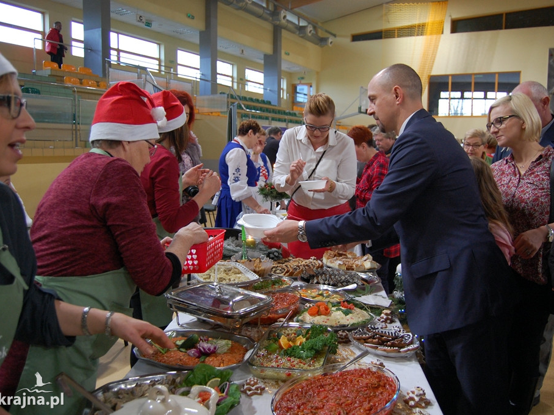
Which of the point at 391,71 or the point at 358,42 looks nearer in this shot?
the point at 391,71

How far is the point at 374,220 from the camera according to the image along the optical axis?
1616 millimetres

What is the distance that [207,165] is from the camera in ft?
35.1

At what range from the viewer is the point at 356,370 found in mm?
1323

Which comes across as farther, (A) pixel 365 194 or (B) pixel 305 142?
(A) pixel 365 194

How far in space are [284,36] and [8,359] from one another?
55.2 feet

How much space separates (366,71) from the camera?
1719 cm

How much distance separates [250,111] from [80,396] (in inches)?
421

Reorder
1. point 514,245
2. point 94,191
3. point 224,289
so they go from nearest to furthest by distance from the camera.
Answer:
point 94,191, point 224,289, point 514,245

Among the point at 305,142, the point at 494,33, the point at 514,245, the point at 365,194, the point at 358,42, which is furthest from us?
the point at 358,42

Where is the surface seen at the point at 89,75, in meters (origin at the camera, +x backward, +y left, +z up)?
(-9.61, 3.97, 2.80)

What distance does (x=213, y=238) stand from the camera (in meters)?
1.75

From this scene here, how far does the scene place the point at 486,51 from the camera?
1453cm

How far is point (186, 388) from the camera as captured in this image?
1169 millimetres

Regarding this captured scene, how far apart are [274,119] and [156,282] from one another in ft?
44.7

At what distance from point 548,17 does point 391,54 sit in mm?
5010

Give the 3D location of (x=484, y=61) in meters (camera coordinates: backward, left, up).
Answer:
(-14.60, -6.88, 4.85)

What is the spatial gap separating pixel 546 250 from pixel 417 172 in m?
0.98

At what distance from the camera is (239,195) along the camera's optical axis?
425cm

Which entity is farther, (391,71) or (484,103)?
(484,103)

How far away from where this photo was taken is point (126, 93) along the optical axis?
1485 mm

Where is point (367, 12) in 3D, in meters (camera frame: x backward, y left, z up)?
(-17.00, -3.47, 7.47)

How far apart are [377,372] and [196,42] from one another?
15.1m
